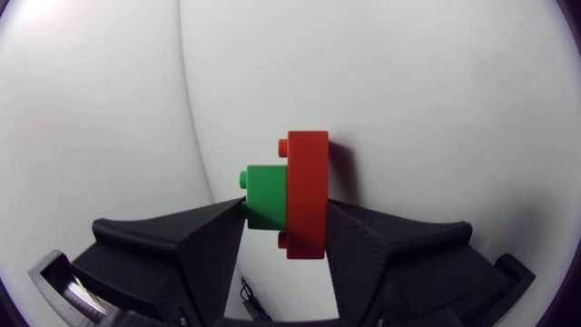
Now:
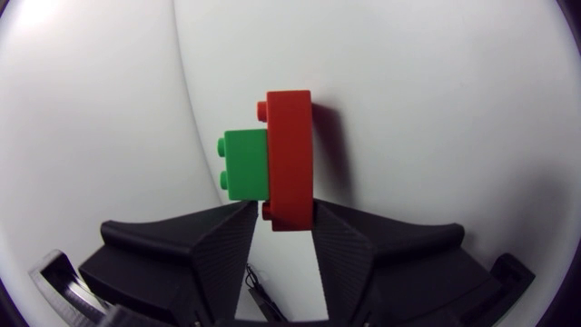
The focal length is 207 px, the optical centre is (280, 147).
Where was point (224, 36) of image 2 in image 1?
[241, 51]
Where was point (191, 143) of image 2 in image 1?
[189, 148]
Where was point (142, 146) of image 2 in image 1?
[139, 149]
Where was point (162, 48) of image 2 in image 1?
[165, 48]
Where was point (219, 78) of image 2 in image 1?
[230, 93]
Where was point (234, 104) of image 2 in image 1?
[247, 125]
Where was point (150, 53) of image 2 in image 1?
[152, 52]
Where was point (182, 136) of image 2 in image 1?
[181, 141]
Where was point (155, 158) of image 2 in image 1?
[152, 162]
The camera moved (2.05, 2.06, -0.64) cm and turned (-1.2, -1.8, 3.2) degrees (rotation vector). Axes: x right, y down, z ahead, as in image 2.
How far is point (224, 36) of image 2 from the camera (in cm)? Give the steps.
Match in image 1: (241, 51)
Lens distortion: too large to triangulate
Depth: about 18.2 cm
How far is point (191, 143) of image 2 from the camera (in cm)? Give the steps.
Match in image 1: (189, 148)
Lens distortion: too large to triangulate
Depth: about 64.5 cm
